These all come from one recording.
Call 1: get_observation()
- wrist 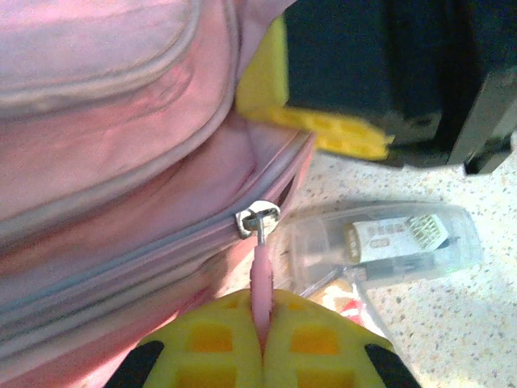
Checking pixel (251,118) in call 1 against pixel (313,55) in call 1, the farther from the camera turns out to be pixel (251,118) in call 1.
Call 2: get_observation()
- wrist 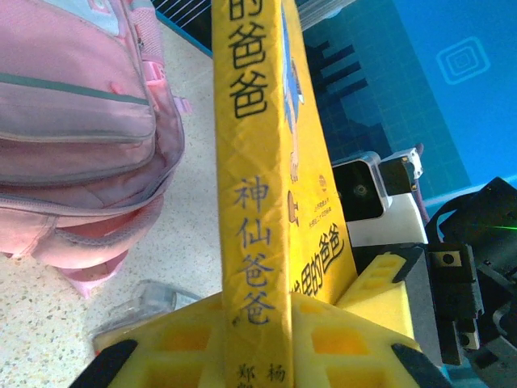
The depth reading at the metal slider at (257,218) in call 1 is 11 cm.
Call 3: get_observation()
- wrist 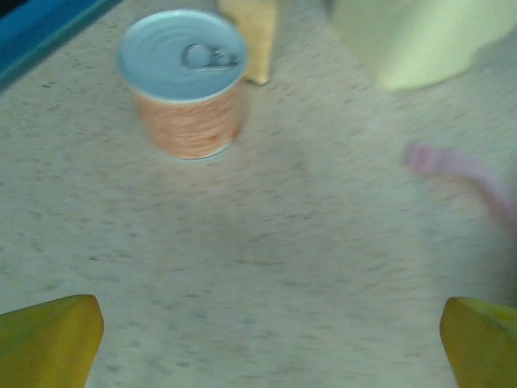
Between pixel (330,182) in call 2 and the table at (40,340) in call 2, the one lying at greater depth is the table at (40,340) in call 2.
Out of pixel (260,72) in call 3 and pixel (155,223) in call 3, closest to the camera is pixel (155,223) in call 3.
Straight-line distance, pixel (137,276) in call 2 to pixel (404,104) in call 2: 61 cm.
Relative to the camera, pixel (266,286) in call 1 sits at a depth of 8 cm.
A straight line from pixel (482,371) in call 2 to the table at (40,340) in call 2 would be 35 cm long.
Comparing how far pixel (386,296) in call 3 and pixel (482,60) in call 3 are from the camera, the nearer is pixel (386,296) in call 3.
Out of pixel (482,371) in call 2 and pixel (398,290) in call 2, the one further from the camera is pixel (482,371) in call 2.
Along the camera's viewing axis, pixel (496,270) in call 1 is 22 cm out.
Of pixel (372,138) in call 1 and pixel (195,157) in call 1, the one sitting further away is pixel (195,157) in call 1.
